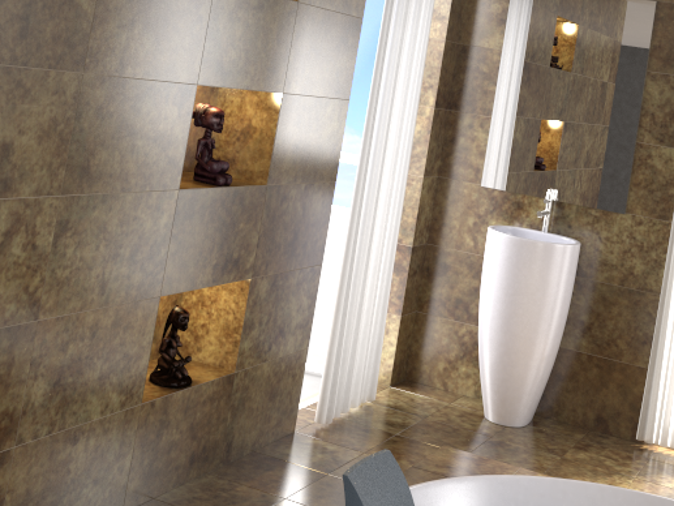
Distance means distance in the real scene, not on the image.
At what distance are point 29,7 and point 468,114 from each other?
10.6 ft

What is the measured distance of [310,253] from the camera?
16.0ft

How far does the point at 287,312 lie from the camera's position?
189 inches

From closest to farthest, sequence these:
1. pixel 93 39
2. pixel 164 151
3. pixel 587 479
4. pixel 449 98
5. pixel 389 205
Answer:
1. pixel 93 39
2. pixel 164 151
3. pixel 587 479
4. pixel 389 205
5. pixel 449 98

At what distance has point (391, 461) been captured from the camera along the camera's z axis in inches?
156

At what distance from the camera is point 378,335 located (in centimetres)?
559

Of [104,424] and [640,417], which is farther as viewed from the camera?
[640,417]

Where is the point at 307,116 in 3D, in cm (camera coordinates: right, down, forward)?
(-12, -55, 458)

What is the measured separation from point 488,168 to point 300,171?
156 centimetres

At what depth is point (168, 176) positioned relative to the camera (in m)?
3.82

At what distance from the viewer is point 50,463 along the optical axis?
144 inches

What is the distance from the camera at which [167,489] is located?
429 cm

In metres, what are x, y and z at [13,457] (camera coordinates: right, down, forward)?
(-0.90, 0.55, 3.49)

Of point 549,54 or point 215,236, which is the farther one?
point 549,54

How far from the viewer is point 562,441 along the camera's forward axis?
552cm

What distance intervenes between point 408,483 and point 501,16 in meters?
2.56

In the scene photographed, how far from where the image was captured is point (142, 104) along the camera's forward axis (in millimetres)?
3603

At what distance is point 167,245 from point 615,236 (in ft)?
8.47

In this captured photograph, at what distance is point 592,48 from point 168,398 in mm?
2775

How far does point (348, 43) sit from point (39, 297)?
1.90 meters

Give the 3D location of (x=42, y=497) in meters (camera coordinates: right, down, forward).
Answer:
(-0.86, 0.69, 3.66)

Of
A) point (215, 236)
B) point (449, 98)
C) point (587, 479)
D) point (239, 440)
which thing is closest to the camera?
point (215, 236)

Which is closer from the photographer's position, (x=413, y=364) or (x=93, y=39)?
(x=93, y=39)
